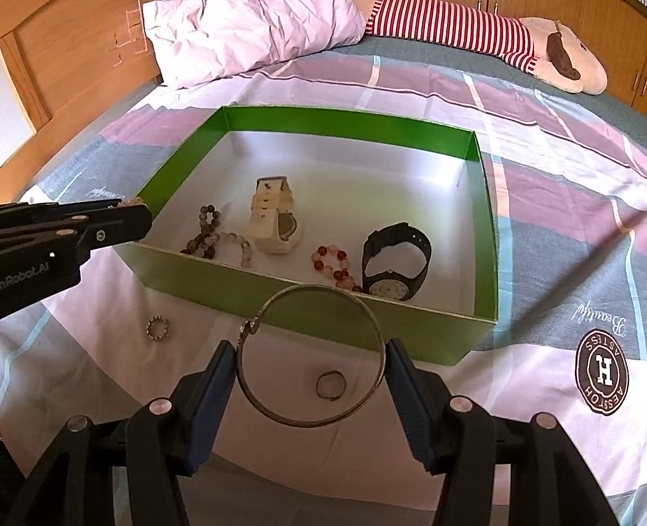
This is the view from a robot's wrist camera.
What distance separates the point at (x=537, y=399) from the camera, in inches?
The depth is 6.9 in.
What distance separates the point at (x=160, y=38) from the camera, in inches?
The depth is 19.6 in.
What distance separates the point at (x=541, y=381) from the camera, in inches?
The depth is 7.2 in.
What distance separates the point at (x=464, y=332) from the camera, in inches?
The depth is 6.3 in.
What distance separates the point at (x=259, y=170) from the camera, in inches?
The depth is 13.5 in.
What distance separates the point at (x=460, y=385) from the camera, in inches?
The depth is 7.4 in.
